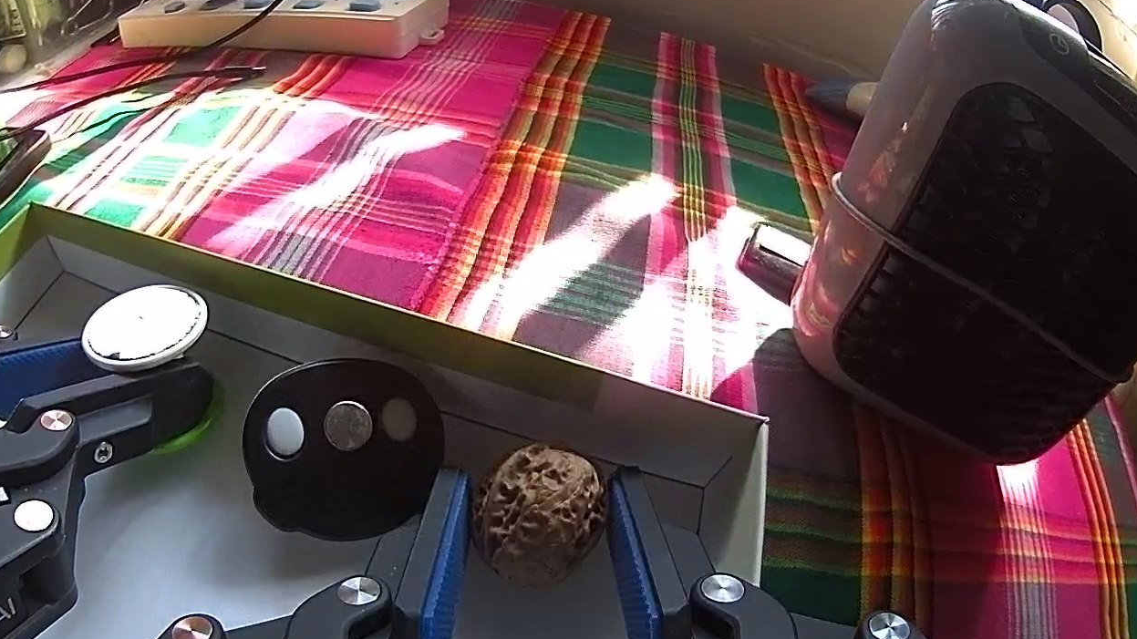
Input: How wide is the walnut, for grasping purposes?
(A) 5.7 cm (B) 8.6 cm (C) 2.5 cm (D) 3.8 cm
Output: (C)
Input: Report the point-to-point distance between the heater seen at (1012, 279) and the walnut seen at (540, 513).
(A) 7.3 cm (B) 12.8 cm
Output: (B)
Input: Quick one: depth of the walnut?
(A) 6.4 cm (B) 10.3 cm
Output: (B)
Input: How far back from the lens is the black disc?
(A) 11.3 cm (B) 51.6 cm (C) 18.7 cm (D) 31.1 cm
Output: (A)
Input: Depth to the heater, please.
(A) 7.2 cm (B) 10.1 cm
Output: (B)
